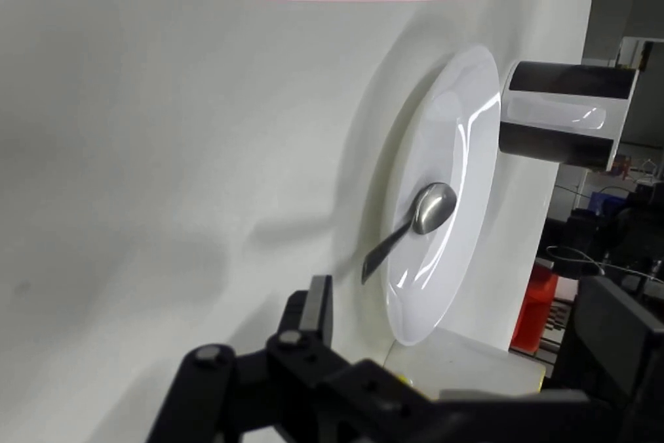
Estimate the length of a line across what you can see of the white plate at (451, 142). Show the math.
Actual size ≈ 17.6 cm
Opposite edges: (403, 344), (472, 46)
Size in pixels = √((472 − 403)² + (344 − 46)²) = 306 px
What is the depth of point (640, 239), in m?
1.873
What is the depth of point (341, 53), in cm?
16.9
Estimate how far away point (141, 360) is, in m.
0.123
